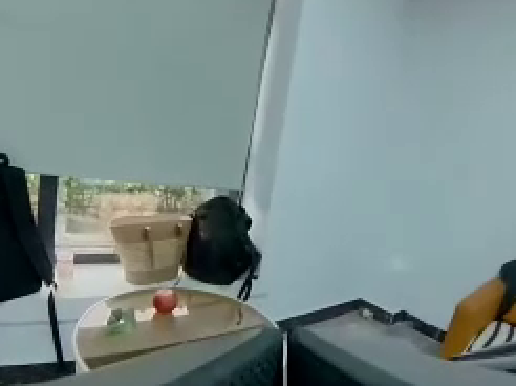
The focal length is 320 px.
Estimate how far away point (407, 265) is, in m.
2.086
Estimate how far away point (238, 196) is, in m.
1.722
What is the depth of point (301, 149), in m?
1.640
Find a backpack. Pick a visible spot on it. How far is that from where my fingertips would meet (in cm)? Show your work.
Where the fingertips would meet: pixel (303, 320), depth ≈ 11.0 cm
Backpack: pixel (217, 256), depth ≈ 133.6 cm
Forward = object depth - fingertip depth = 133.6 - 11.0 = 122.6 cm
Right of the fingertips ≈ -28.6 cm
Down from the fingertips ≈ 30.5 cm
Total distance = √(forward² + right² + down²) = √(122.6² + (-28.6)² + 30.5²) = 129.5 cm
